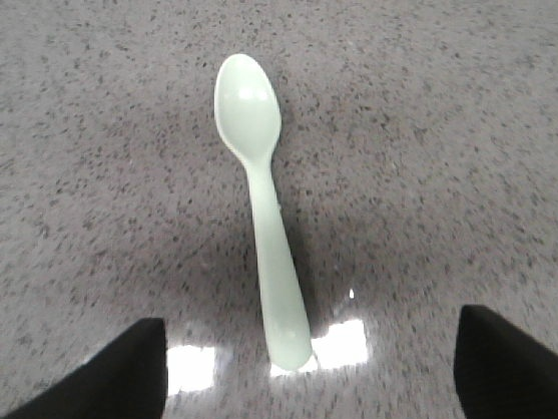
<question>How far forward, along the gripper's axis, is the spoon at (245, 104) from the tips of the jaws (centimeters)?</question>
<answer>Around 15.1 cm.</answer>
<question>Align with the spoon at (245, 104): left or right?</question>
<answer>Left.</answer>
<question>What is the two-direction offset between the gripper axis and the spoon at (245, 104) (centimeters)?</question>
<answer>Left 3.0 cm, then up 3.4 cm.</answer>
